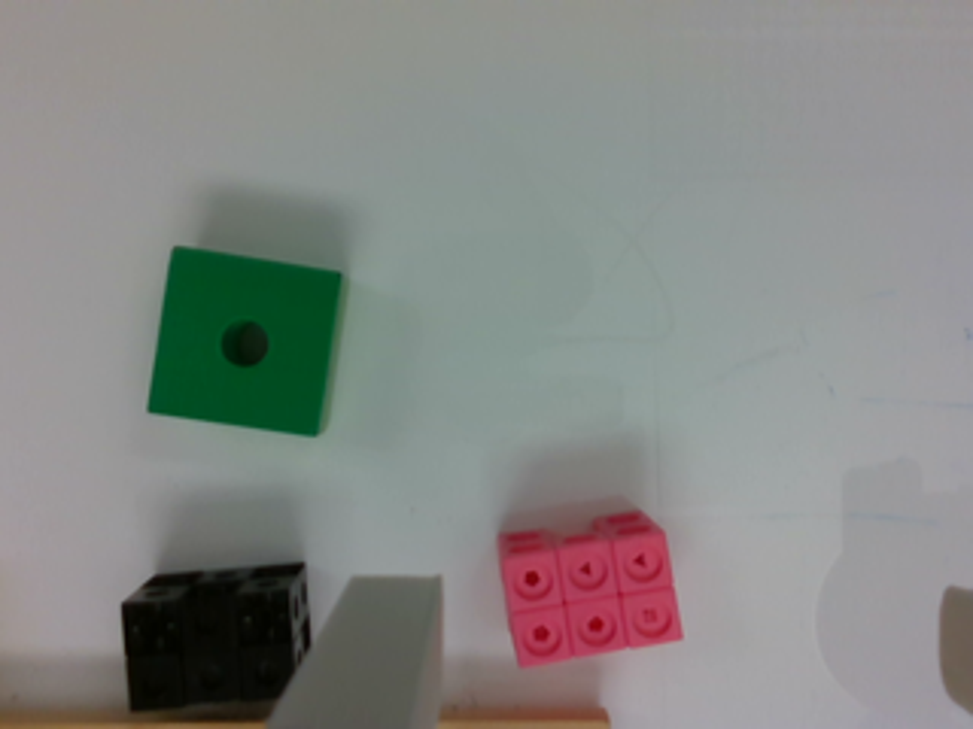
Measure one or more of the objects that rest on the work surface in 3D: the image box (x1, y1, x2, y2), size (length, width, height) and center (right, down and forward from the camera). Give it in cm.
- black cube block: [122, 574, 201, 656], [2.2, 2.1, 3.4], [-11.3, 8.7, 33.4] cm
- black cube block: [185, 568, 252, 656], [2.2, 1.6, 3.4], [-9.4, 8.7, 33.5] cm
- black cube block: [237, 565, 307, 650], [2.4, 2.1, 3.3], [-7.5, 8.5, 33.6] cm
- pink cube block: [499, 532, 563, 614], [2.3, 1.9, 3.6], [1.5, 7.3, 33.8] cm
- pink cube block: [593, 510, 672, 595], [2.3, 2.0, 3.6], [5.2, 6.6, 34.0] cm
- green block with hole: [149, 246, 344, 434], [6.0, 5.8, 2.8], [-8.3, -0.8, 33.7] cm

